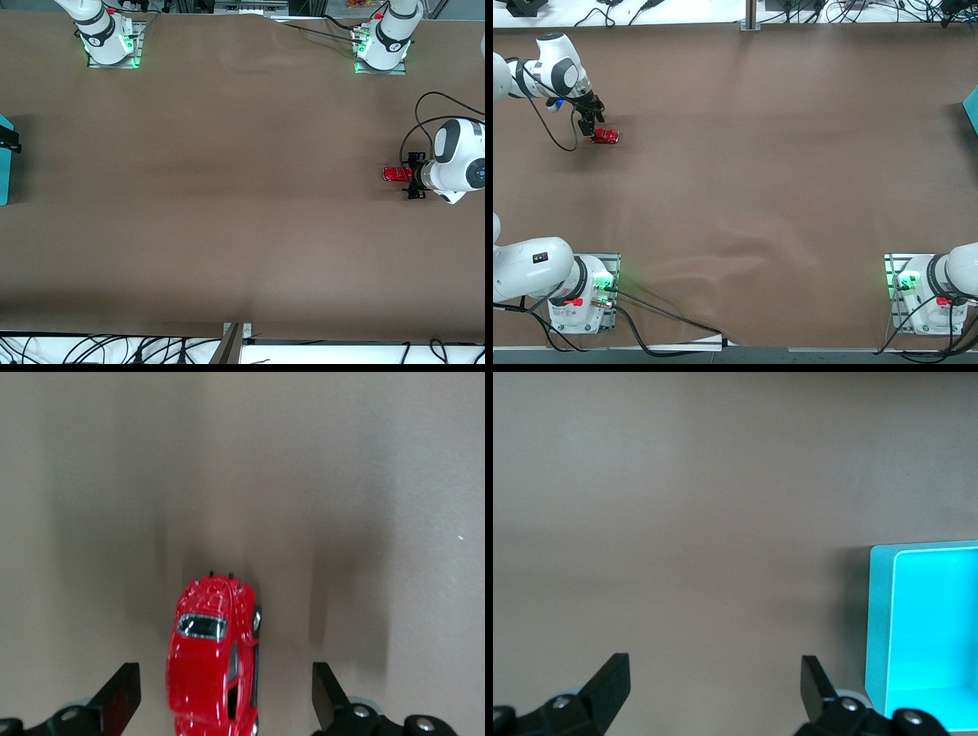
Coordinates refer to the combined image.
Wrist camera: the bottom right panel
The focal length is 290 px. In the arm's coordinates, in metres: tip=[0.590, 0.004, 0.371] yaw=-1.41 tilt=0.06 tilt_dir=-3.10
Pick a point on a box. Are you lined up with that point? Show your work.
Box: at (882, 622)
Spot straight below the gripper: (730, 552)
Offset right in the image ≈ 0.258 m
Offset up in the image ≈ -0.118 m
Image right, in the arm's axes = (cos(yaw), sin(yaw)) = (cos(-1.41), sin(-1.41)) = (0.160, -0.987)
Image up, in the arm's axes = (-sin(yaw), cos(yaw)) = (0.987, 0.160)
Move = offset right × image right + offset up × image up = 0.258 × (0.160, -0.987) + (-0.118) × (0.987, 0.160) = (-0.075, -0.274) m
Goal = tip + move = (0.590, 0.004) + (-0.075, -0.274) = (0.515, -0.270) m
Length of the move = √((-0.075)² + (-0.274)²) = 0.284 m
Lined up (within 0.02 m)? 0.284 ≥ 0.02, so no
